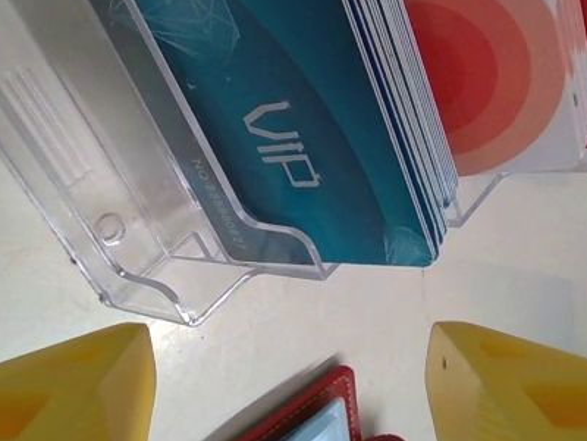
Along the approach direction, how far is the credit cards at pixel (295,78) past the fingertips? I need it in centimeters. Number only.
3
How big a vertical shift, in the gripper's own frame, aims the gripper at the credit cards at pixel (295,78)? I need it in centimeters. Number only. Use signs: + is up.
+3
